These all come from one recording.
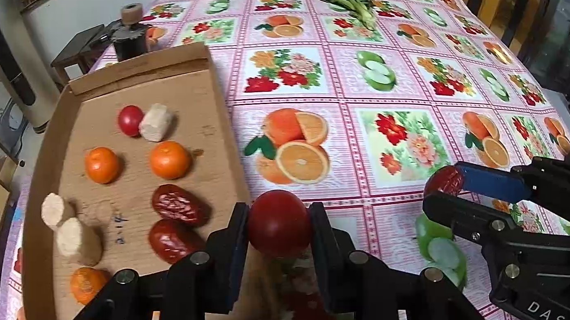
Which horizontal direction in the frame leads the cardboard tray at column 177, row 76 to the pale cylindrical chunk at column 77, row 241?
left

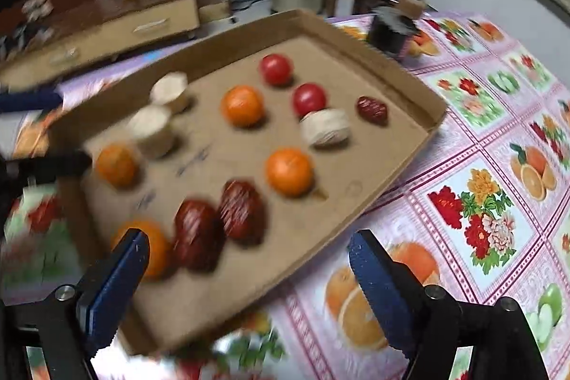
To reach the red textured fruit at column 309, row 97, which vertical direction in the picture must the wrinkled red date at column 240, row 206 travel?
up

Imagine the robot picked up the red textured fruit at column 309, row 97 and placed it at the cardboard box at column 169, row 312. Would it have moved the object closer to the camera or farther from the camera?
closer

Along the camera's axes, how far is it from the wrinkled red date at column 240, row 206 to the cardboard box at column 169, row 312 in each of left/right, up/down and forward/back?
4.5 cm left, 6.7 cm down, 1.9 cm back

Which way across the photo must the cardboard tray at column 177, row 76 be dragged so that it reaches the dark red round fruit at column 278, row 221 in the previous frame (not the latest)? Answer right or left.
right

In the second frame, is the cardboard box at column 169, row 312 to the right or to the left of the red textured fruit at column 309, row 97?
left

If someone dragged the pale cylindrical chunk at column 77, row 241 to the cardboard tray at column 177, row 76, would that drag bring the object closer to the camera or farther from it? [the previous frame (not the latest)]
farther

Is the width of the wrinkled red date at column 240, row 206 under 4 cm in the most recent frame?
yes

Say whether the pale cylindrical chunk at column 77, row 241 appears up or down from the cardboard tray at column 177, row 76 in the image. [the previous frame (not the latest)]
down

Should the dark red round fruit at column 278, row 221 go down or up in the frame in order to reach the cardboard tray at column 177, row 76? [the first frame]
up

